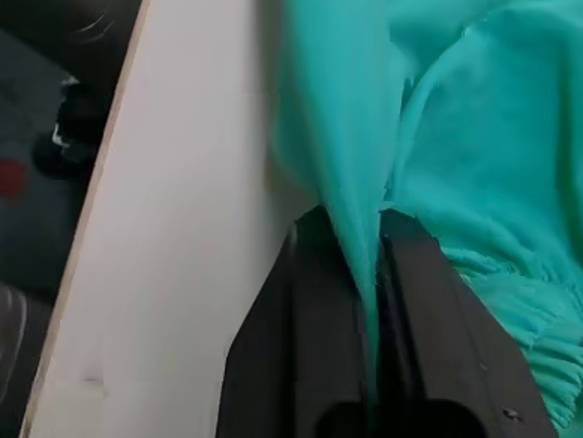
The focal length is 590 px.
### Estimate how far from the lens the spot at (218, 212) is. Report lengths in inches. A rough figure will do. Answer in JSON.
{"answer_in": 4}

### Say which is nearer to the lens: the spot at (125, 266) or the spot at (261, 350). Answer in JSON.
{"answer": "spot at (261, 350)"}

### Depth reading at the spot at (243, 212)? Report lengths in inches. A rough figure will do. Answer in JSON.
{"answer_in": 4}

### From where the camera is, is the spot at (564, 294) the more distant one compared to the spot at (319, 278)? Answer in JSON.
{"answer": true}

